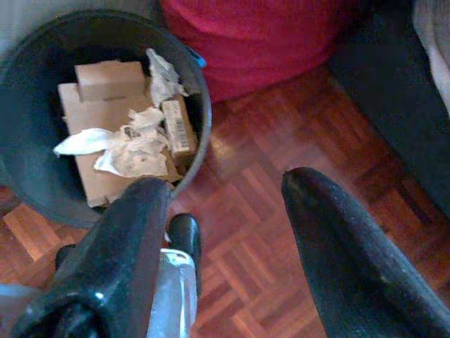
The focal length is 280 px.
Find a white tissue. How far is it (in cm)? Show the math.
Location: (164, 86)
Edge pixels: (151, 49), (170, 97)
Size in pixels = sqrt((170 - 151)**2 + (97 - 49)**2) = 52 px
Real size ~ 8.2 cm
Distance from the camera = focal length * real size / size in pixels = 280 * 8.2 / 52 = 44.2 cm
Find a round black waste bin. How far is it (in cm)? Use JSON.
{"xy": [86, 36], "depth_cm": 43.0}
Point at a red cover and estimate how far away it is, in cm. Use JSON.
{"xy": [255, 45], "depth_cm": 47.5}
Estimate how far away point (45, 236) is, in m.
0.636
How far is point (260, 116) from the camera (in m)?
0.656
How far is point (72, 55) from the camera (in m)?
0.446
